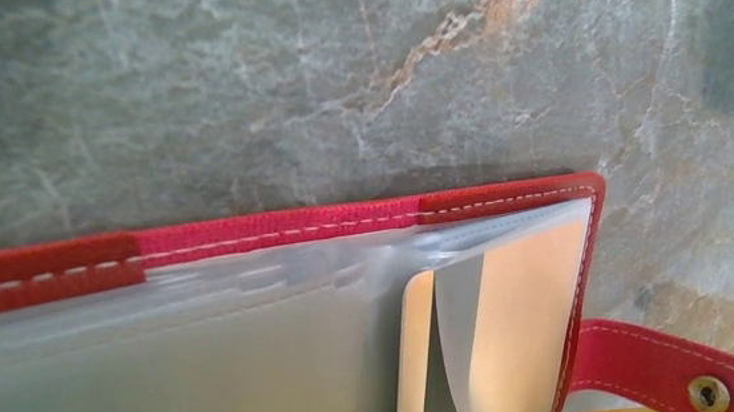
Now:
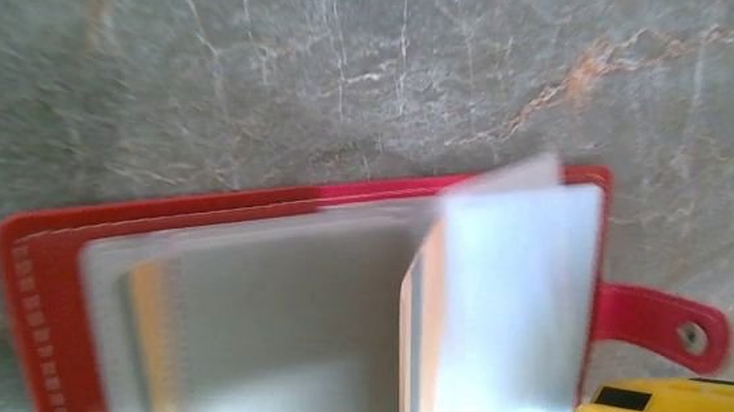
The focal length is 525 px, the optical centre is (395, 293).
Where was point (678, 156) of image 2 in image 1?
[645, 123]
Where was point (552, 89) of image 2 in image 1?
[460, 19]
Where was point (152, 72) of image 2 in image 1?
out of view
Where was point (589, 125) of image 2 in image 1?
[524, 82]
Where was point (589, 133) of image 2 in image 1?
[524, 95]
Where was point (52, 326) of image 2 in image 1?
out of view
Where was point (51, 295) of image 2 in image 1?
out of view
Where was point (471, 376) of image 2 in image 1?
out of view
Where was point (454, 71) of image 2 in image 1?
out of view
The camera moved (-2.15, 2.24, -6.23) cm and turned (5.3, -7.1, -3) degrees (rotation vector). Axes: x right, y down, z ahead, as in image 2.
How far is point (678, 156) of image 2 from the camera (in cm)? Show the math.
Same point in image 1: (645, 123)
Lens distortion: small
Without the rotation = (645, 123) rotated by (-5.3, 7.1, 3) degrees = (731, 181)
Shift in x = 731 - 678 = 53 px
Pixels from centre = 731 - 395 = 336 px
Depth = (focal length * move right - pixels from centre * move ahead) / shift = (525 * (-2.15) - 336 * (-6.23)) / 53 = (-1128.75 - (-2093.28)) / 53 = 964.53 / 53 = 18.2 cm
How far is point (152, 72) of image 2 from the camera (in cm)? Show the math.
Same point in image 1: out of view, so can't triangulate
Depth: about 9.2 cm
